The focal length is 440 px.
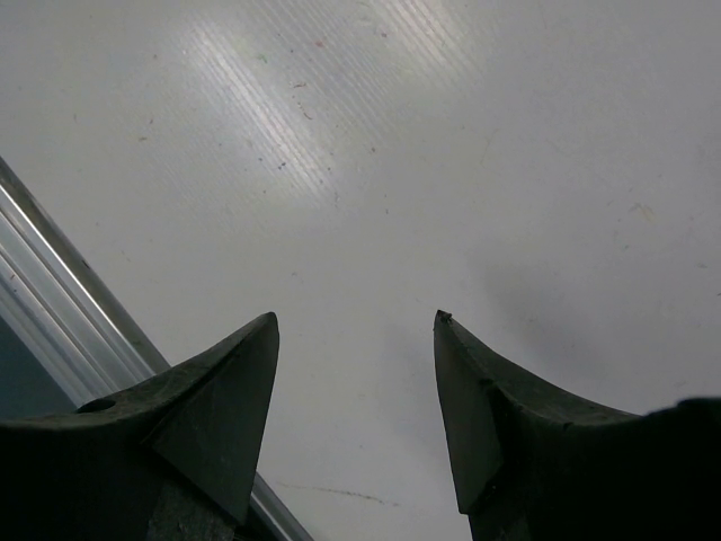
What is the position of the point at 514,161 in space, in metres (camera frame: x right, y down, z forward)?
(0.087, -0.064, 0.265)

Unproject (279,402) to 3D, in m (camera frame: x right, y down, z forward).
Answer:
(-0.069, 0.103, 0.339)

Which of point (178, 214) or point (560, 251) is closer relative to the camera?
point (560, 251)

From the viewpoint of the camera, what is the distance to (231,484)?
10.1 cm

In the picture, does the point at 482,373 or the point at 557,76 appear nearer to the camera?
the point at 482,373

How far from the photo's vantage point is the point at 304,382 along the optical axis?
330 mm

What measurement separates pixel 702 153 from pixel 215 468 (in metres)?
0.28

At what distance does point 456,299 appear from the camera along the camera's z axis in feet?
0.95

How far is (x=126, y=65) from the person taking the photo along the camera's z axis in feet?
1.00

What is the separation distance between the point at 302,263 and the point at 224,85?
12.9 cm

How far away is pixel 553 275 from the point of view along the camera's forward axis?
27.4 centimetres

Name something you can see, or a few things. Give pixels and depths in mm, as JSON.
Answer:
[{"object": "metal rail", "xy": [68, 283], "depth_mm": 356}]

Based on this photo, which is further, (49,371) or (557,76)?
(49,371)

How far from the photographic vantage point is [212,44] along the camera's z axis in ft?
0.95

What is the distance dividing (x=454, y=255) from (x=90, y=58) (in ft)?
0.95

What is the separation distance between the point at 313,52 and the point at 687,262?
0.26 metres

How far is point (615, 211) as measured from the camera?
0.26 meters

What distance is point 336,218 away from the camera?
0.30 meters
